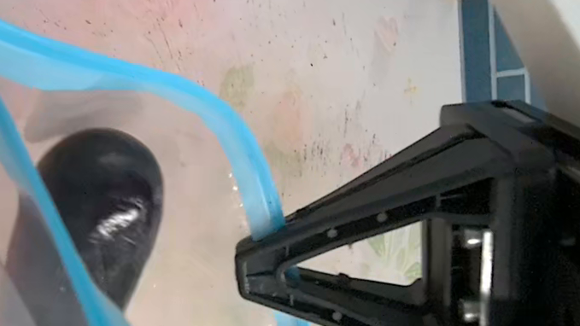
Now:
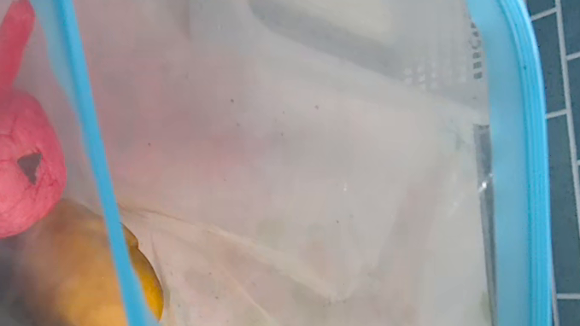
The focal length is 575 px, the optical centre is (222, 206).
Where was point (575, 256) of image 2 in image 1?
hidden
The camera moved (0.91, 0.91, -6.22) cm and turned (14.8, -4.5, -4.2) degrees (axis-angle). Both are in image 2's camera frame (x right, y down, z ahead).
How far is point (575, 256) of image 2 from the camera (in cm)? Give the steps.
Match in image 1: hidden, so can't triangulate
Depth ≈ 72.4 cm
